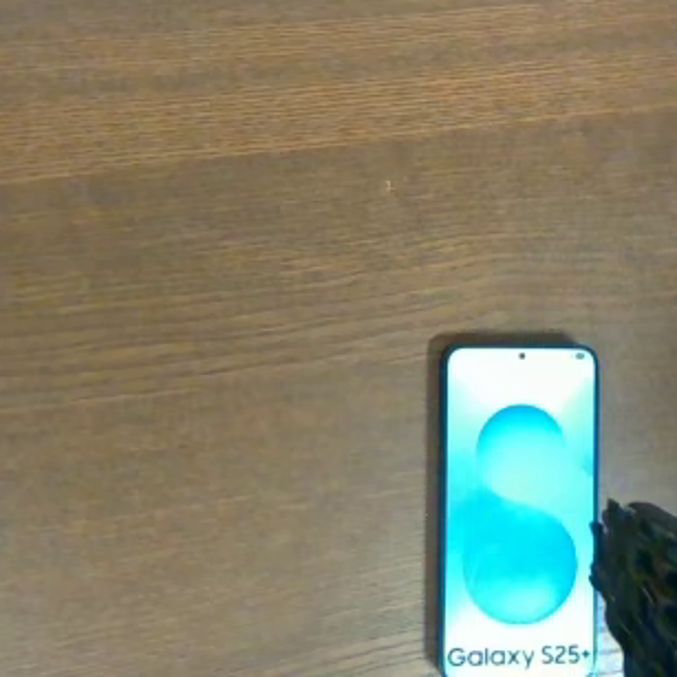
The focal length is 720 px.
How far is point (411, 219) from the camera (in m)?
0.348
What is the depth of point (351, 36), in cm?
34.9
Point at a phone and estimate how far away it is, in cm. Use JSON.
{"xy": [517, 600], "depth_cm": 33.7}
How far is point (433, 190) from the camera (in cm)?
35.0
